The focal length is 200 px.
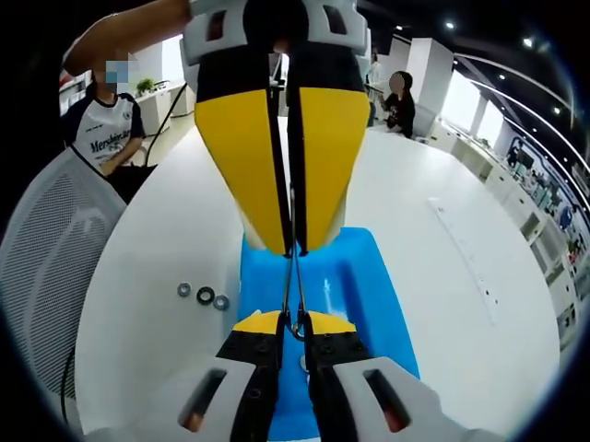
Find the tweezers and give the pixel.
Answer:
(292, 281)

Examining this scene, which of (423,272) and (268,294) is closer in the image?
(268,294)

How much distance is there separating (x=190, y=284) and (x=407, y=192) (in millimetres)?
405

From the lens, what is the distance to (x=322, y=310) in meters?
0.173

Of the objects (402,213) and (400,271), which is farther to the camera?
(402,213)

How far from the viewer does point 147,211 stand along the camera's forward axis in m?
0.237

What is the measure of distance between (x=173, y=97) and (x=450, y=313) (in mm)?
4355

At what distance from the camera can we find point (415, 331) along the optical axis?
0.161 metres

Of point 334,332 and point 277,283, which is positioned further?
point 277,283

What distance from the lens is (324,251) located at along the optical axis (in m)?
0.198

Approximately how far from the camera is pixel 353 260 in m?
0.201

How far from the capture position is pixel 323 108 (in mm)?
46

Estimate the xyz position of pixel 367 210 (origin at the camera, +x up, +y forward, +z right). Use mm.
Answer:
(23, 292, 111)

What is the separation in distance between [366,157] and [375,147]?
105mm

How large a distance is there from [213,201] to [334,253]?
0.613 ft

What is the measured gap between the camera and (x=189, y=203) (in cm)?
25.8

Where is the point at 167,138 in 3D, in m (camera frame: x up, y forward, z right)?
(1.277, 2.203, -1.901)

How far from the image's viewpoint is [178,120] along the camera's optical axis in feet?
9.432
